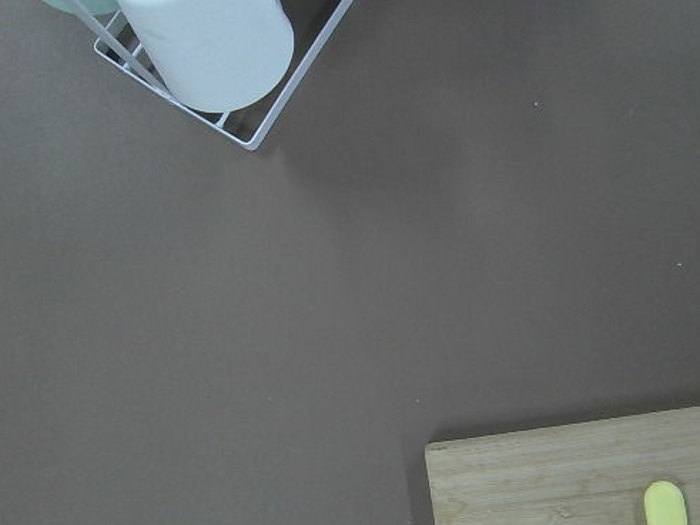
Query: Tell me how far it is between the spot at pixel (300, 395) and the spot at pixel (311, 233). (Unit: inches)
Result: roughly 4.1 in
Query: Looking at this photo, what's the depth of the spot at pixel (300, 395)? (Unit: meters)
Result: roughly 0.420 m
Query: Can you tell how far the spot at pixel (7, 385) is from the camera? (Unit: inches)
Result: roughly 17.3 in
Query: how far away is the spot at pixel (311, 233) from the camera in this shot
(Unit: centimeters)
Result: roughly 42.9 cm
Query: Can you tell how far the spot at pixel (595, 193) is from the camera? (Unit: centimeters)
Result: roughly 41.3 cm
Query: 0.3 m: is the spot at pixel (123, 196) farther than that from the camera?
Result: yes
